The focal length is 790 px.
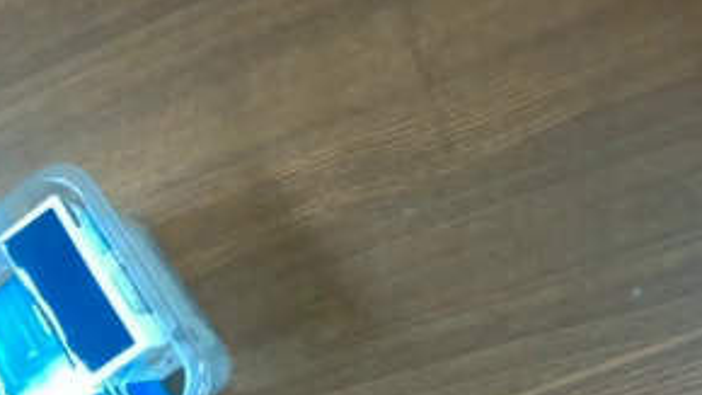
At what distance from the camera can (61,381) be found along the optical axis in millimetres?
389

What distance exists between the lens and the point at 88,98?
0.460 meters

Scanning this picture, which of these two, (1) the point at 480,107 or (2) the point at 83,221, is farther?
(1) the point at 480,107

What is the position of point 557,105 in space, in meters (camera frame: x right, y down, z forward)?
(0.109, -0.049, 0.431)

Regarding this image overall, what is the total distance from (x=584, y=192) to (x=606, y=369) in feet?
0.295

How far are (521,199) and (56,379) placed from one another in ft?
0.850

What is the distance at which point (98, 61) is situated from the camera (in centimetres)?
46.3

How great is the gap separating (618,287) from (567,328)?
33mm

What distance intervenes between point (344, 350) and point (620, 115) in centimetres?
19.0

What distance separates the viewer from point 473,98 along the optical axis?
43.6 centimetres

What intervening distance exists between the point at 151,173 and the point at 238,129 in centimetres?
5.7

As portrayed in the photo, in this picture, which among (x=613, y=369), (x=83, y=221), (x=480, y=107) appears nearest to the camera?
(x=83, y=221)

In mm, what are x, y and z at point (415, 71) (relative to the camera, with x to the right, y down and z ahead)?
(34, -70, 442)

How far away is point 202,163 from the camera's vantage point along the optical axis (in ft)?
1.464

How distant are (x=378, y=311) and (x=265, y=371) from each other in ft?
0.229

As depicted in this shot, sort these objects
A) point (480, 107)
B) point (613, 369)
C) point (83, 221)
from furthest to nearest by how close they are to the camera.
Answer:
point (480, 107) → point (613, 369) → point (83, 221)

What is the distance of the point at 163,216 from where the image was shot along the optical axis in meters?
0.444

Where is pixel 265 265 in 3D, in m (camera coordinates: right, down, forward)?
(-0.048, 0.038, 0.433)

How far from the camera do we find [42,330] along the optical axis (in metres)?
0.395

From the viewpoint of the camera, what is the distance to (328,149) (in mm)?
440

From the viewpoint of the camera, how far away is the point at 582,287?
0.415 meters

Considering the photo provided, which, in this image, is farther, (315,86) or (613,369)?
(315,86)
